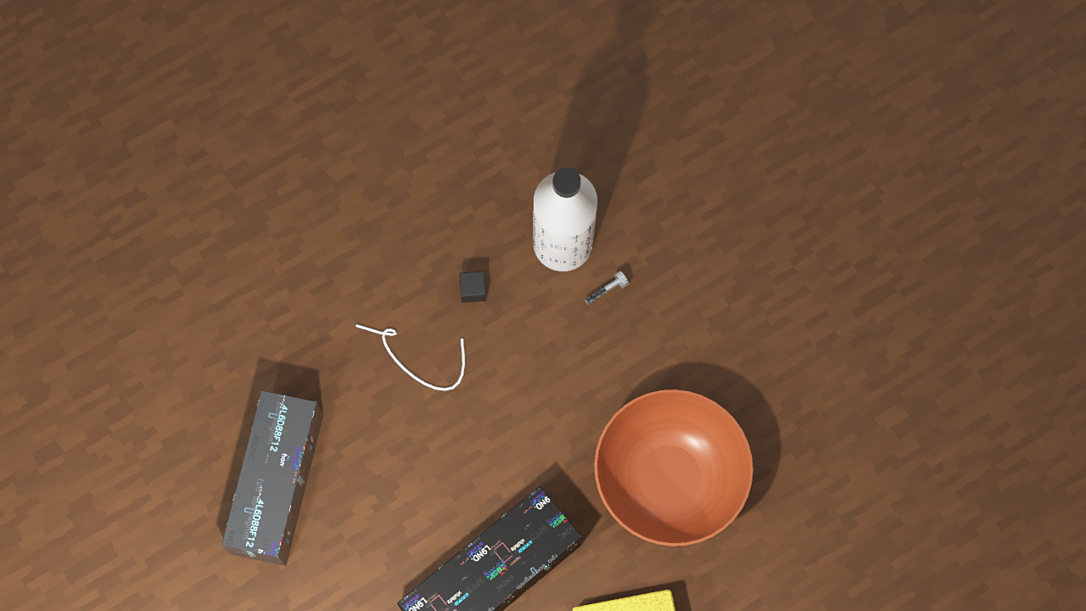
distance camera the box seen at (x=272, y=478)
Close to 6.7 feet.
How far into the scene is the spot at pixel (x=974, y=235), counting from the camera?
Looks like 7.2 feet.
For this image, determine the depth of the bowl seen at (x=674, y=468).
I'd estimate 6.9 feet.
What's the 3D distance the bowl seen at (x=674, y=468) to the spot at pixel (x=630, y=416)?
approx 0.3 feet
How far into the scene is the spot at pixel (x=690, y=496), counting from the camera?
About 6.9 feet.
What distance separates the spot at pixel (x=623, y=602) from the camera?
About 6.7 feet from the camera.
